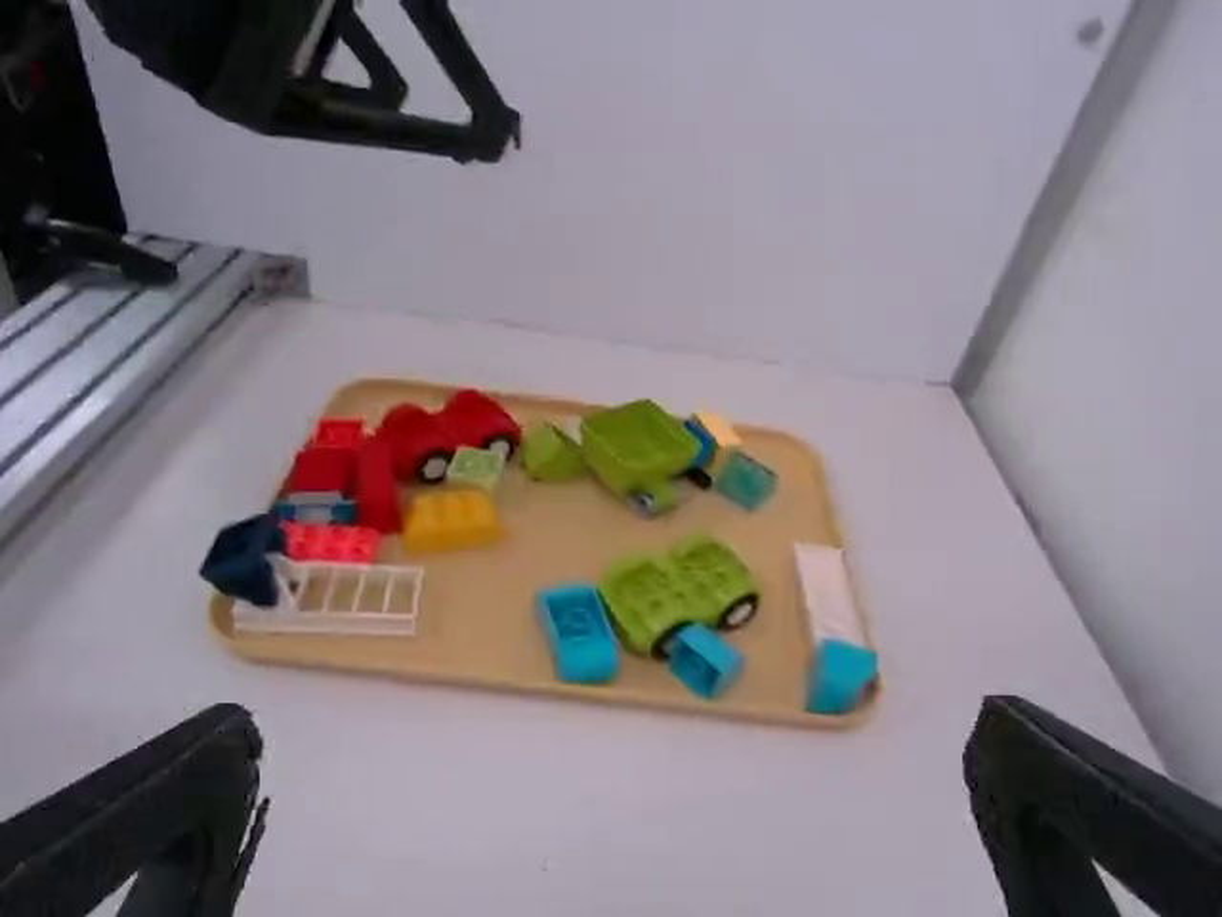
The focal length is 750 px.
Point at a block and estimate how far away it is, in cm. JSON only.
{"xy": [707, 663], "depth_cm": 40.4}
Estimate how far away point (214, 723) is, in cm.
8.5
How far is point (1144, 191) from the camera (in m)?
0.54
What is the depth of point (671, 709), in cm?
40.8
